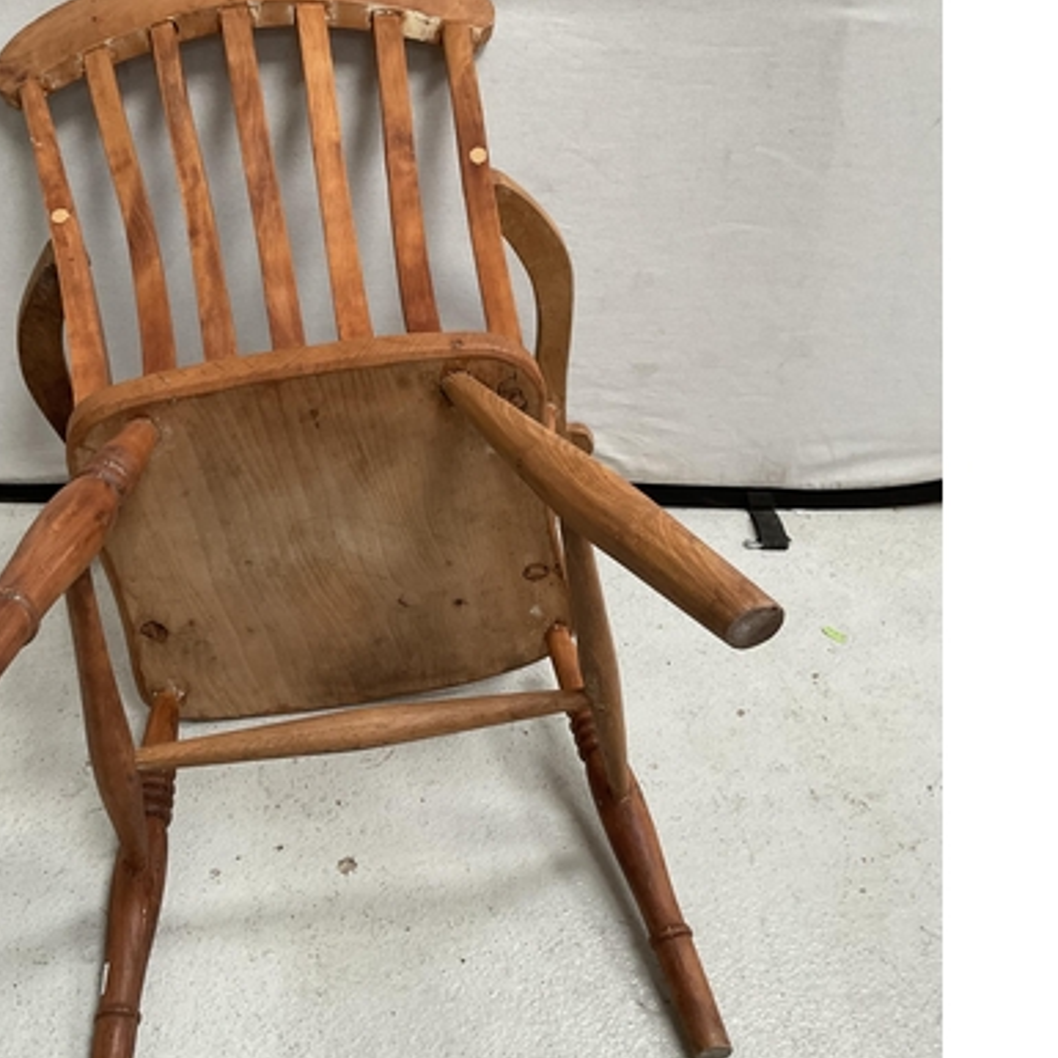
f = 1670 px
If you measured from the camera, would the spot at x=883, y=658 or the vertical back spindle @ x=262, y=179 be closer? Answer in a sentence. It looks like the vertical back spindle @ x=262, y=179 is nearer.
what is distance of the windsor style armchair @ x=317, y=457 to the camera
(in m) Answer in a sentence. I'd say 1.36 m.
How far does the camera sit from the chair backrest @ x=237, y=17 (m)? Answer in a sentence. The camera is 1.45 m from the chair backrest @ x=237, y=17.
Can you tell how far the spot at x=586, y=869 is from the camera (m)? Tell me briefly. Around 1.58 m.
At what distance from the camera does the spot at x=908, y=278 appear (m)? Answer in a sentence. I'd estimate 1.74 m.
